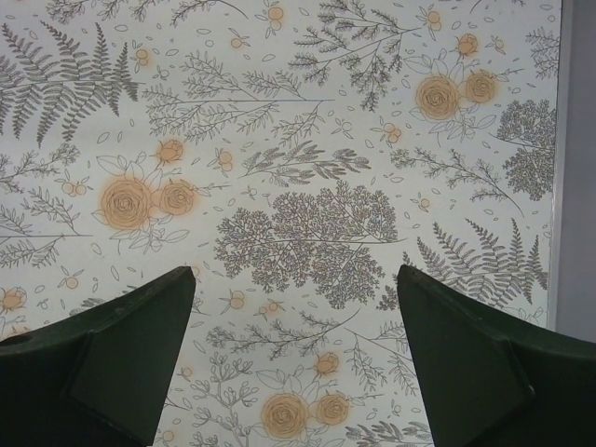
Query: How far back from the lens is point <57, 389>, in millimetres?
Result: 65mm.
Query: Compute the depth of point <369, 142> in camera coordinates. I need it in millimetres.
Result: 314mm.
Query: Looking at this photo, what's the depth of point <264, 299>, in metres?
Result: 0.307m.
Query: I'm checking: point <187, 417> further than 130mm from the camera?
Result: Yes.
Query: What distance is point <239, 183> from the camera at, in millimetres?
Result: 306mm.
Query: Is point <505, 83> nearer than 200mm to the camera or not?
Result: No.
